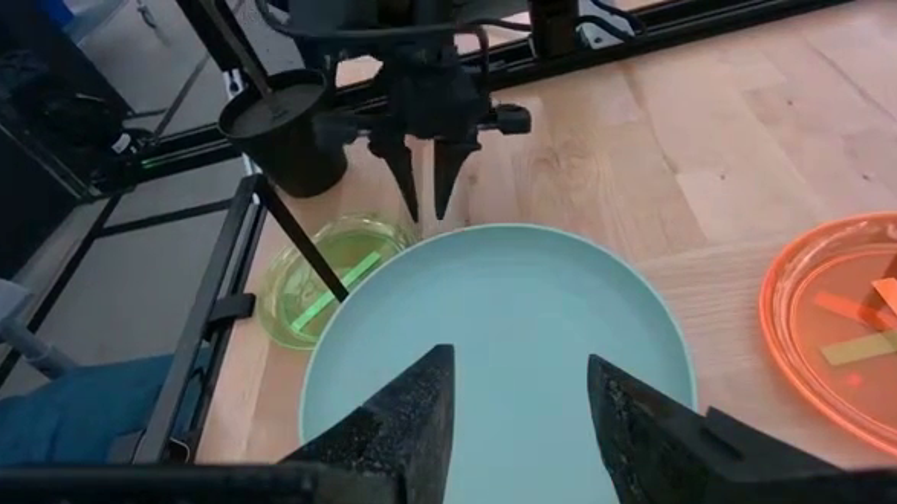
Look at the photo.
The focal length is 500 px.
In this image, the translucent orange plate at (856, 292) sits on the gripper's right.
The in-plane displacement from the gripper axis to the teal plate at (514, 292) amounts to 15 mm right and 55 mm down.
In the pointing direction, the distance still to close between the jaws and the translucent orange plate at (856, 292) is 160 mm.
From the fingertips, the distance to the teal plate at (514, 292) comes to 181 mm.
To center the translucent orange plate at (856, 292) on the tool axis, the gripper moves 207 mm right and 50 mm down.
